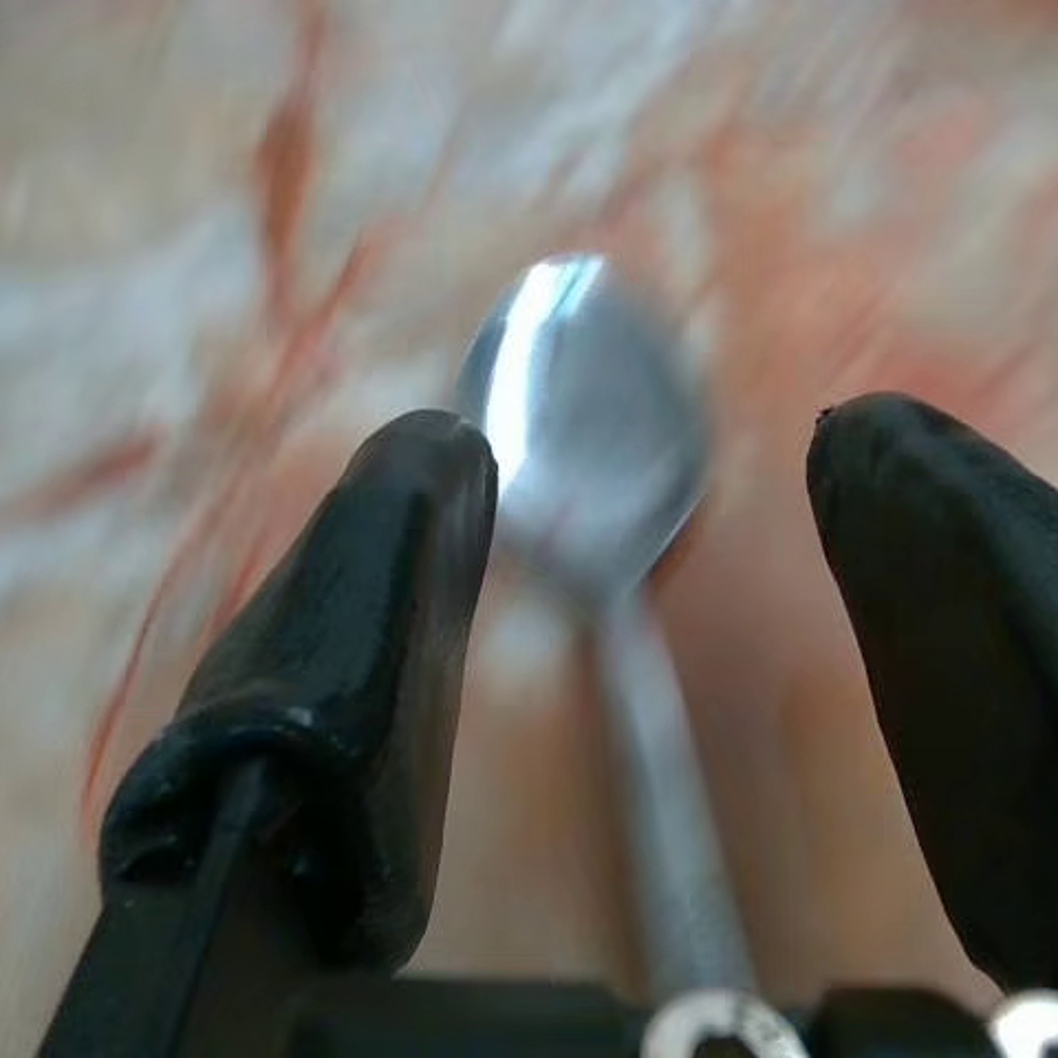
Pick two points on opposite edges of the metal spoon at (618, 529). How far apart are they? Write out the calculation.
Real size ≈ 10.2 cm
Edges: (536, 265), (744, 934)
Apparent size = sqrt((744 - 536)^2 + (934 - 265)^2) = 701 px
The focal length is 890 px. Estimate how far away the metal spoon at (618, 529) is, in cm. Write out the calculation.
Depth = focal length * real size / apparent size = 890 * 10.2 / 701 = 13.0 cm
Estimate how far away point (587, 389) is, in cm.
13.7
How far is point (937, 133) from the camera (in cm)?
20.3
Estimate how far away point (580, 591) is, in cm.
13.2
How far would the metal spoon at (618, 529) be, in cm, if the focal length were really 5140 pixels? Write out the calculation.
Depth = focal length * real size / apparent size = 5140 * 10.2 / 701 = 74.8 cm
